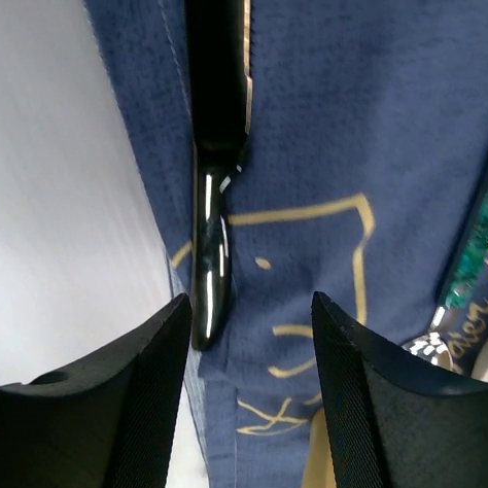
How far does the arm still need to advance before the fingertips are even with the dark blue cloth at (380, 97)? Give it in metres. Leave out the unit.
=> 0.036
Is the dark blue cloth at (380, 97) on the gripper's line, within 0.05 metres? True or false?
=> False
